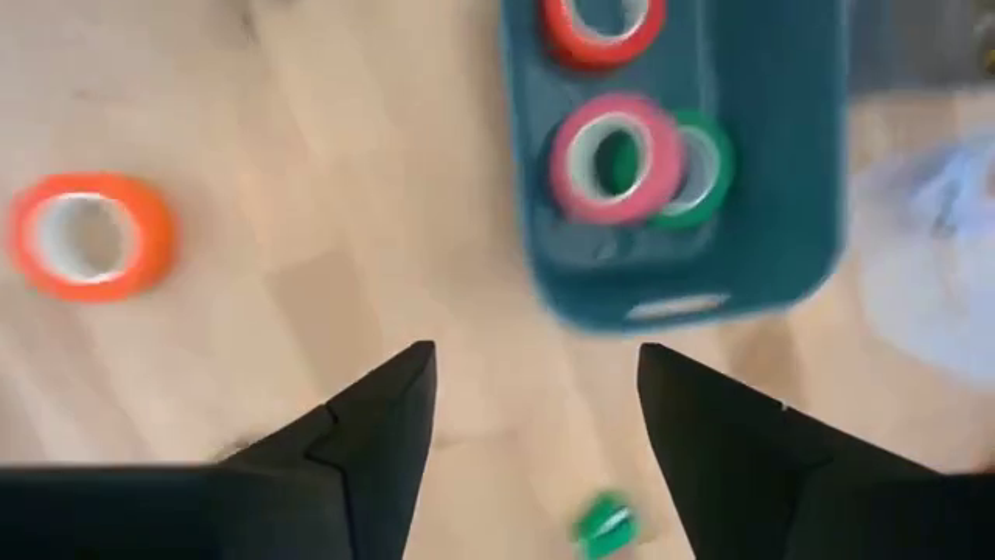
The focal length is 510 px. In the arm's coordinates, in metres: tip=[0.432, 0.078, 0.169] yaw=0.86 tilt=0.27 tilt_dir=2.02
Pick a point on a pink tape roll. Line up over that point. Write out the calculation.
Pink tape roll: pixel (627, 114)
Where the gripper would land: (479, 275)
Error right in the image ≈ 0.066 m
Error up in the image ≈ 0.082 m
Image right, in the arm's axes = (cos(yaw), sin(yaw)) = (cos(0.86), sin(0.86)) = (0.652, 0.758)
Image up, in the arm's axes = (-sin(yaw), cos(yaw)) = (-0.758, 0.652)
Move = error right × image right + error up × image up = 0.066 × (0.652, 0.758) + 0.082 × (-0.758, 0.652) = (-0.019, 0.103) m
Target = tip + move = (0.432, 0.078) + (-0.019, 0.103) = (0.413, 0.181) m
Distance to move = √((-0.019)² + 0.103²) = 0.105 m
Lined up to begin with (within 0.02 m)? 0.105 ≥ 0.02, so no
